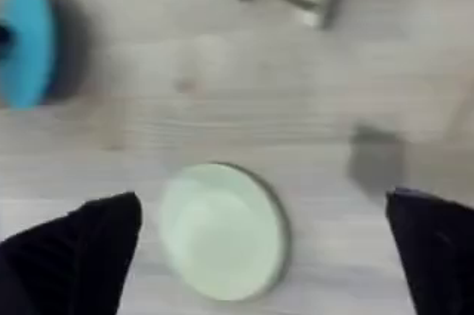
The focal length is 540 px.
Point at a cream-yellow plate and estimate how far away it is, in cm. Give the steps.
Position in the image: (221, 229)
Edge pixels: (224, 163), (224, 300)
Apparent size = 300 - 163 = 137 px
Actual size ≈ 11.7 cm
Depth = focal length * actual size / apparent size = 540 * 11.7 / 137 = 46.1 cm
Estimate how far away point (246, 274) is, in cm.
44.5
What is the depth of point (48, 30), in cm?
46.5
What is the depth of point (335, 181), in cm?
41.1
